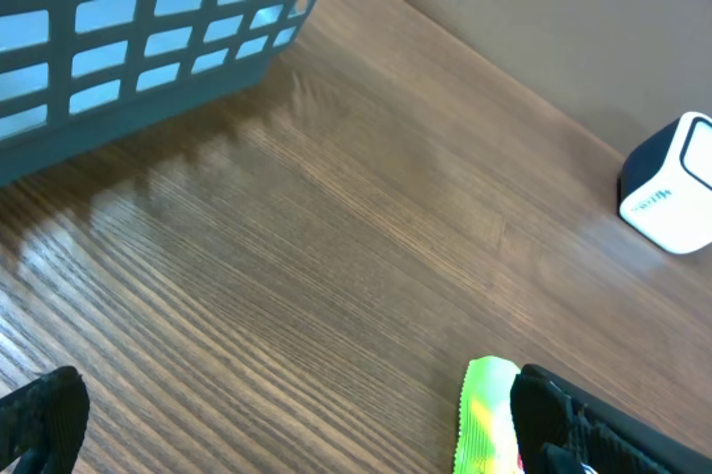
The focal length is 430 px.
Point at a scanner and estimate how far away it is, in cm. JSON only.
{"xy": [677, 184], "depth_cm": 40.7}
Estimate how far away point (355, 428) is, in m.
0.22
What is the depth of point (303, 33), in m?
0.41
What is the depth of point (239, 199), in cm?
26.8
